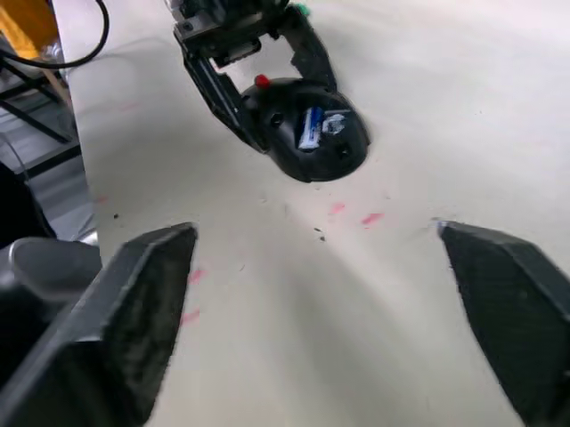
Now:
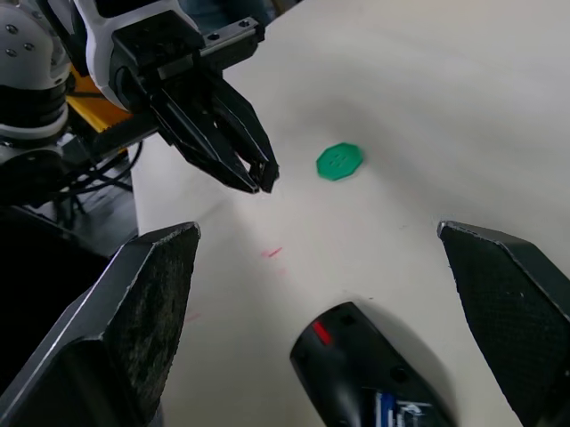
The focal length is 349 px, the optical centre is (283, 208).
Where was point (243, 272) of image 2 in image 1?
[185, 82]
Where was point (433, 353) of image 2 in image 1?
[358, 112]
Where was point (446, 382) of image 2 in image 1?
[368, 125]
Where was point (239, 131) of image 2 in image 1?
moved
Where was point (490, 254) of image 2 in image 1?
on the gripper
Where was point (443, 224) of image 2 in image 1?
on the gripper
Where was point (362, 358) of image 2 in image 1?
[301, 92]
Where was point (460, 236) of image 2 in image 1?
on the gripper
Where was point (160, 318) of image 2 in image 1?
on the gripper
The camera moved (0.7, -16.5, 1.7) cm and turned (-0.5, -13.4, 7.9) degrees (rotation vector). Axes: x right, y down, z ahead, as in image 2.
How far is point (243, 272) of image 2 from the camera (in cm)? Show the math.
Same point in image 1: (185, 82)
Lens distortion: small
Without the rotation = (185, 82) rotated by (0.5, 13.4, -7.9) degrees = (253, 93)
Parallax in y = 93 - 272 = -179 px
Pixels from centre = 93 - 208 = -115 px
Depth = (focal length × move down - pixels from centre × move ahead) / parallax = (349 × (-16.5) - (-115) × 1.7) / (-179) = (-5758.5 - (-195.5)) / (-179) = -5563 / (-179) = 31.1 cm
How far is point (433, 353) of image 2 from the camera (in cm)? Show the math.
Same point in image 1: (358, 112)
Lens distortion: small
Without the rotation = (358, 112) rotated by (0.5, 13.4, -7.9) degrees = (434, 85)
Parallax in y = 85 - 353 = -268 px
Pixels from centre = 85 - 208 = -123 px
Depth = (focal length × move down - pixels from centre × move ahead) / parallax = (349 × (-16.5) - (-123) × 1.7) / (-268) = (-5758.5 - (-209.1)) / (-268) = -5549.4 / (-268) = 20.7 cm
